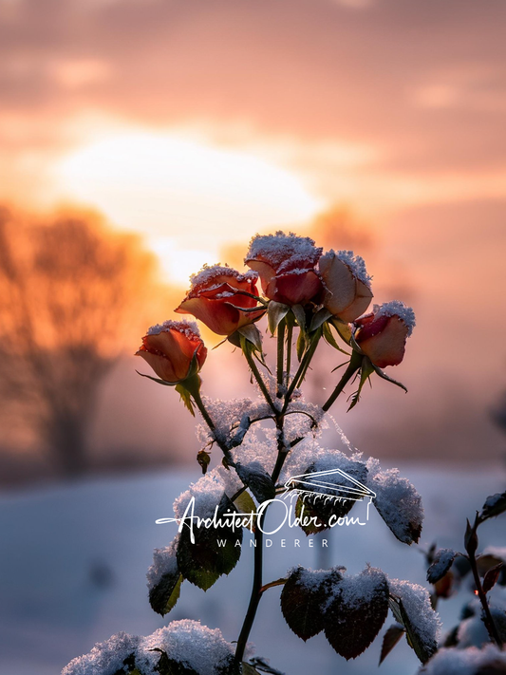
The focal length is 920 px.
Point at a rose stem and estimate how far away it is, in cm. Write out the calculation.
Position in the image: (260, 539)
Edges: (240, 662), (280, 360)
Size in pixels = sqrt((280 - 240)**2 + (662 - 360)**2) = 305 px
True size ~ 15.9 cm
Distance from the camera = focal length * true size / size in pixels = 920 * 15.9 / 305 = 48.0 cm
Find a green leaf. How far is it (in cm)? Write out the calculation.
Position in the image: (210, 550)
Edges: (190, 582), (234, 506)
Size in pixels = sqrt((234 - 190)**2 + (582 - 506)**2) = 88 px
True size ~ 4.6 cm
Distance from the camera = focal length * true size / size in pixels = 920 * 4.6 / 88 = 48.1 cm
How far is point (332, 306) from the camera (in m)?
0.469
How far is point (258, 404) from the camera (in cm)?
48.7
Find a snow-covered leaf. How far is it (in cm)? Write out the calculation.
Position in the image: (356, 611)
Edges: (340, 654), (374, 568)
Size in pixels = sqrt((374 - 340)**2 + (654 - 568)**2) = 92 px
True size ~ 4.5 cm
Distance from the camera = focal length * true size / size in pixels = 920 * 4.5 / 92 = 45.0 cm
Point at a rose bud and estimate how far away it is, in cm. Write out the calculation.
Position in the image: (222, 299)
Edges: (186, 296), (264, 309)
Size in pixels = sqrt((264 - 186)**2 + (309 - 296)**2) = 79 px
True size ~ 4.2 cm
Distance from the camera = focal length * true size / size in pixels = 920 * 4.2 / 79 = 48.9 cm
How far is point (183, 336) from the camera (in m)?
0.492
